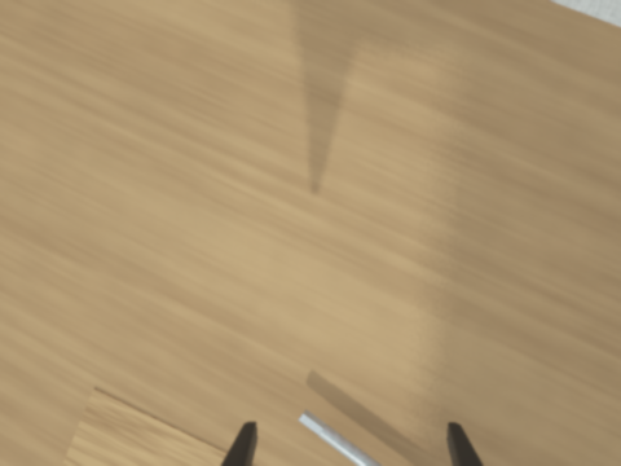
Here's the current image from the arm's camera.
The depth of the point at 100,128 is 0.254 m.
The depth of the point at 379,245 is 0.225 m.
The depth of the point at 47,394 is 0.250 m.
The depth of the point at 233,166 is 0.240 m.
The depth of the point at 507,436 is 0.210 m.
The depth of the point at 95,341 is 0.247 m.
